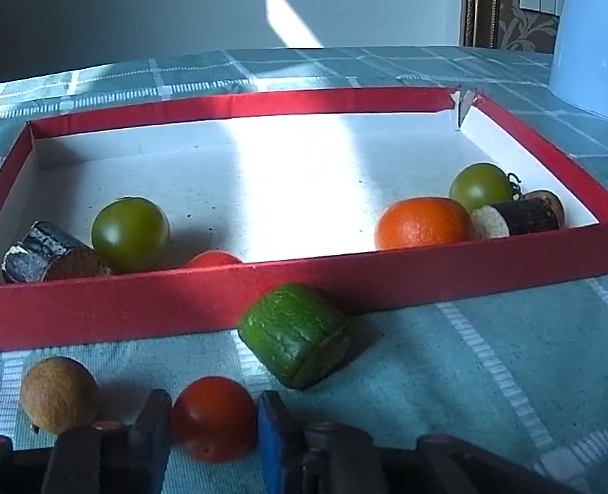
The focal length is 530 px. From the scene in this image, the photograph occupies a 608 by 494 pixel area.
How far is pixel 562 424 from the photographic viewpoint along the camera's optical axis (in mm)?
169

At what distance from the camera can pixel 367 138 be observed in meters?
0.365

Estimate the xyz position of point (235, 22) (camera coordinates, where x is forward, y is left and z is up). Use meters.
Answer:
(1.054, 0.132, 0.476)

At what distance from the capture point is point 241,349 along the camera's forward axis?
19.6cm

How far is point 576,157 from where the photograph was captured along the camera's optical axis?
0.372 metres

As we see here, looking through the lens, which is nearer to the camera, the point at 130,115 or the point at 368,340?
the point at 368,340

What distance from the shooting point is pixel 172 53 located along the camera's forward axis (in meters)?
1.073

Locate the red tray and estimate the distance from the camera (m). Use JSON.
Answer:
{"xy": [184, 301], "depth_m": 0.186}

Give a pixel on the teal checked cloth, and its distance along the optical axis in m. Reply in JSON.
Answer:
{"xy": [554, 393], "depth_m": 0.182}

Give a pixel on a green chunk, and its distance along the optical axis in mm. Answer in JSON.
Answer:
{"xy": [296, 344], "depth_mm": 168}

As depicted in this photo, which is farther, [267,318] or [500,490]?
[267,318]

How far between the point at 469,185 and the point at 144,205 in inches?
6.33

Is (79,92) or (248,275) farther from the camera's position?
(79,92)

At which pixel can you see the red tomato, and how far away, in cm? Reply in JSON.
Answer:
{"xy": [214, 418], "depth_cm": 13.8}

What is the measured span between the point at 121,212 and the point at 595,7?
0.527m

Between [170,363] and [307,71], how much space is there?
423 mm

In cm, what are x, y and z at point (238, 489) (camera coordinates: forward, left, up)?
(14.3, 1.7, -7.0)

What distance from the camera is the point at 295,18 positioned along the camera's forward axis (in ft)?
3.471

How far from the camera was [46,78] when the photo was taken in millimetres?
533

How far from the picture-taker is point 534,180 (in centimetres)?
31.5

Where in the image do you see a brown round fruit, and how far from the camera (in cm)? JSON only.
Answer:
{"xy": [58, 394], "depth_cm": 14.4}

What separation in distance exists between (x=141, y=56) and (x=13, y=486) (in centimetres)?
113.4
